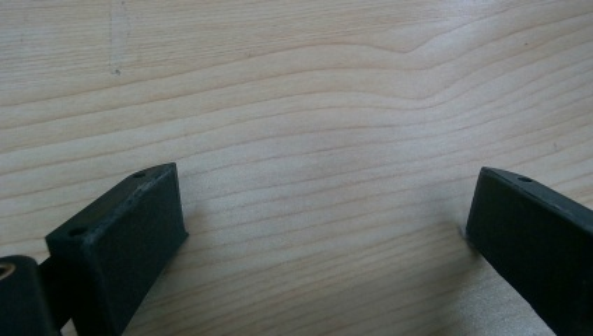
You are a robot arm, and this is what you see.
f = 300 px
Please tell me the depth of pixel 501,273 as seen from the camera.
0.076m.
How far away from the viewer does pixel 172,119 sit?
0.116m.
Which one is more in the foreground, pixel 497,105 or pixel 367,293?
Pixel 367,293.
How far does pixel 172,87 lie from the point of view of this shot?
0.123m.
